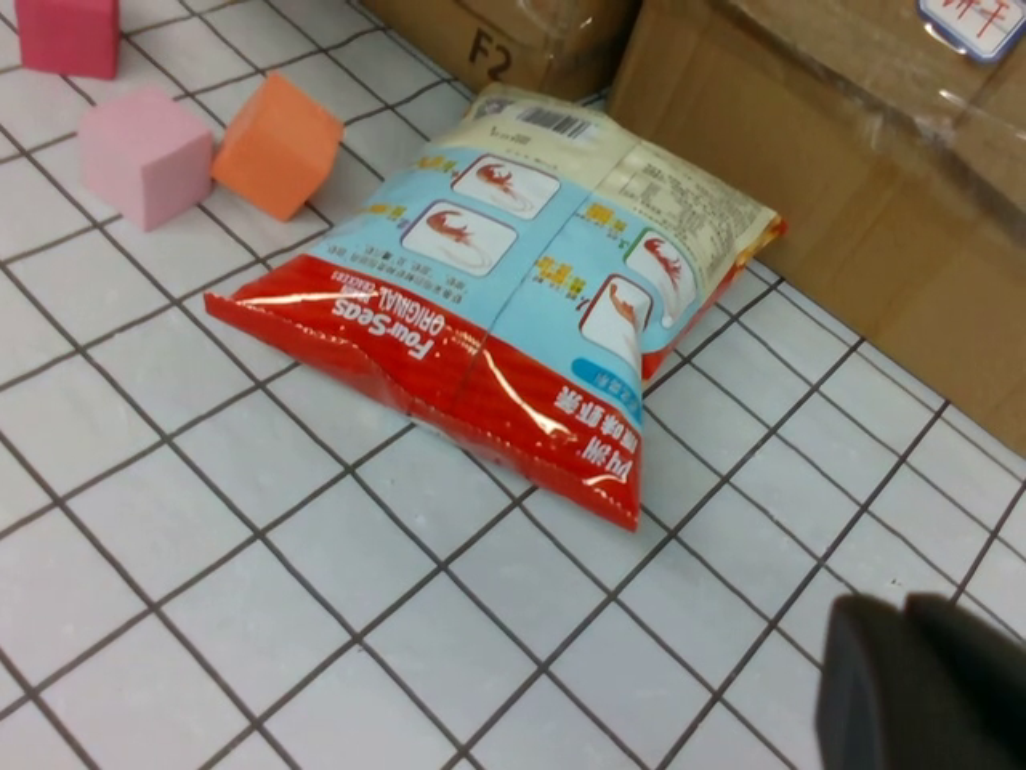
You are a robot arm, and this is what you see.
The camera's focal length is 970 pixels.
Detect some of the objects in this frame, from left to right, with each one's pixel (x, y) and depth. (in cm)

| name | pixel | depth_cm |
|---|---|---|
| pink cube | [64, 37] | 40.8 |
| pink cube | [143, 153] | 36.2 |
| orange cube | [279, 149] | 38.2 |
| shrimp cracker bag | [515, 291] | 33.4 |
| brown cardboard box | [561, 48] | 46.3 |
| brown cardboard box | [895, 161] | 40.5 |

